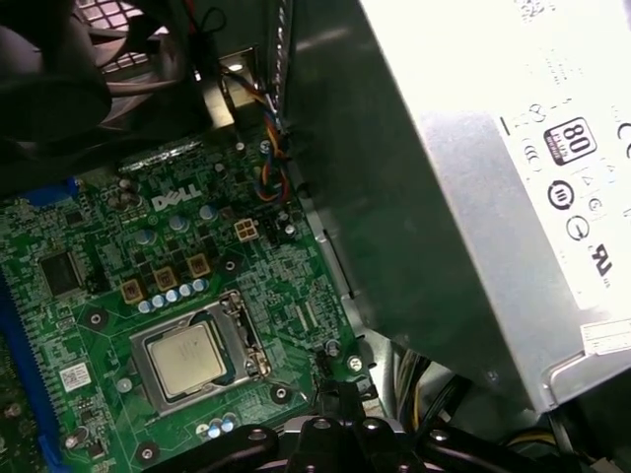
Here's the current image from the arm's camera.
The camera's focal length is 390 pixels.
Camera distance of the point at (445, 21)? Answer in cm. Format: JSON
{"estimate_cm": 8.8}
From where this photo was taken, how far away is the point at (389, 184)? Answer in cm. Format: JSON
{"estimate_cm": 11.2}
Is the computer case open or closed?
The computer case is open, with its insides showing.
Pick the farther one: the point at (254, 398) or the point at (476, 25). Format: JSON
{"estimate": "point at (254, 398)"}
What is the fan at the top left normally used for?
It is used to move air and cool the parts inside the computer.
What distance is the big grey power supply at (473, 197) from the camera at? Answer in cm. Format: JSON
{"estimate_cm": 8.5}
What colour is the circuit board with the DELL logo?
Green
